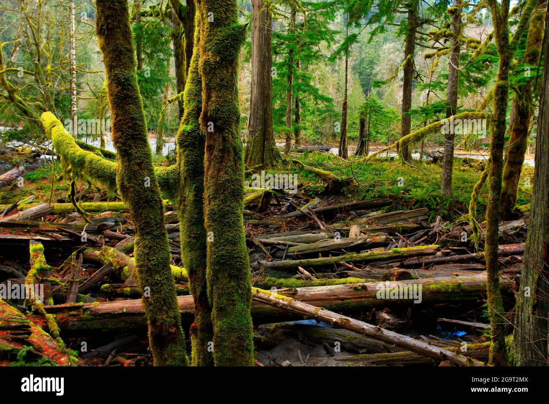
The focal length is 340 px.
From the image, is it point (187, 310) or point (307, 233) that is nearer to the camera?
point (187, 310)

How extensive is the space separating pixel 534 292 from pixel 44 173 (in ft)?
59.8

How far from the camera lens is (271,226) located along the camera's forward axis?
32.4ft

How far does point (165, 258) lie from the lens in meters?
3.62

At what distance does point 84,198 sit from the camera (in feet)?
38.4

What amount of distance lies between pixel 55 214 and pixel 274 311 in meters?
8.00

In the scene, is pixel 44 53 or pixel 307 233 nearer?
pixel 307 233

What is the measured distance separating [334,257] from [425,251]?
1.98 meters

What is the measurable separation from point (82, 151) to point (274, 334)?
13.2ft

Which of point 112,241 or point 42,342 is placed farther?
point 112,241

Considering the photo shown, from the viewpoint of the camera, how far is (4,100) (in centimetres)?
1015

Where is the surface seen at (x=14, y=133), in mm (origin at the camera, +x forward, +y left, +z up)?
(19078, 14500, 3835)

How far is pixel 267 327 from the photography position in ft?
19.3

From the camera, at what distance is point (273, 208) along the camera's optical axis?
11312 mm

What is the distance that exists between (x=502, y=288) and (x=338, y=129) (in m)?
29.0

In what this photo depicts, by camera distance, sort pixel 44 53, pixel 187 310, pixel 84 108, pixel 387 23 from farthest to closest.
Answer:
pixel 84 108 → pixel 44 53 → pixel 387 23 → pixel 187 310

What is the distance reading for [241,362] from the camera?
345 centimetres

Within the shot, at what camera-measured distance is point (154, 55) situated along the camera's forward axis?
19.4 meters

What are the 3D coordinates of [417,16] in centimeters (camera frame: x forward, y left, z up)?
(1320, -554, 716)

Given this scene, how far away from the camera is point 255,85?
13.1m

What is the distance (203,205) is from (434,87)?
40.6 ft

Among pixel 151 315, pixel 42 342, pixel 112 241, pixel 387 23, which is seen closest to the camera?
pixel 151 315

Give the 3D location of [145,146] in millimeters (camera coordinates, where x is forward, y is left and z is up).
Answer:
(3475, 1313, 569)
